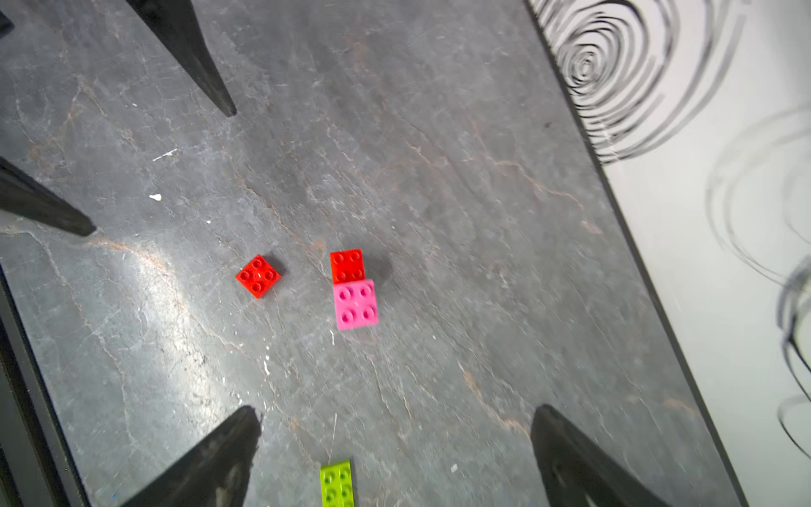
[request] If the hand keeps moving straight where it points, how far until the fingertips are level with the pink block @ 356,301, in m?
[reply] 0.118 m
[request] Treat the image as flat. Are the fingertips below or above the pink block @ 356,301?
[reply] below
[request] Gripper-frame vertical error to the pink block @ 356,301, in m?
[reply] 0.042 m down
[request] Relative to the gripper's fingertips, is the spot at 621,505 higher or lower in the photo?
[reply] lower
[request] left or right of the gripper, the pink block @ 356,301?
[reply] left
